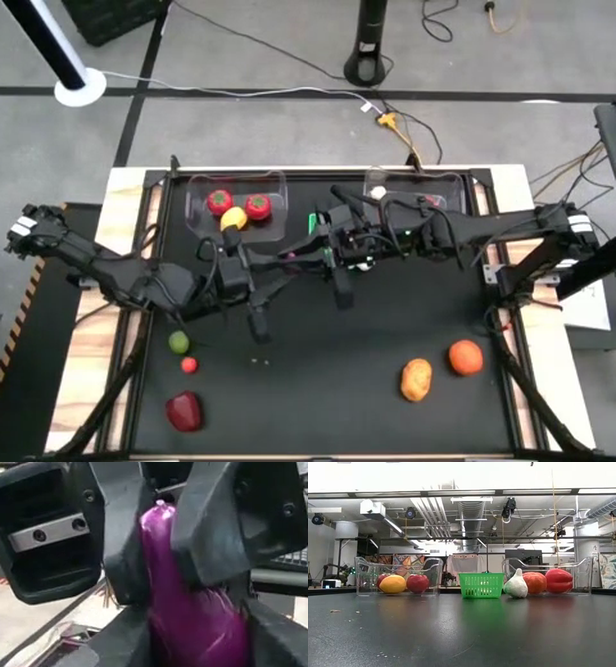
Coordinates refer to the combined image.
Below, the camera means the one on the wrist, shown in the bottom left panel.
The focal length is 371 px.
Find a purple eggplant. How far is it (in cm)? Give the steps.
Pixel: (189, 614)
Edge pixels: (149, 608), (231, 600)
Size in pixels = √((231 − 149)² + (608 − 600)²) = 82 px
Real size ≈ 2.0 cm
Depth = focal length × real size ÷ size in pixels = 371 × 2.0 ÷ 82 = 9.0 cm
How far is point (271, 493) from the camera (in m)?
0.131
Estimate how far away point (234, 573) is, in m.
0.094
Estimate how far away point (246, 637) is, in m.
0.095
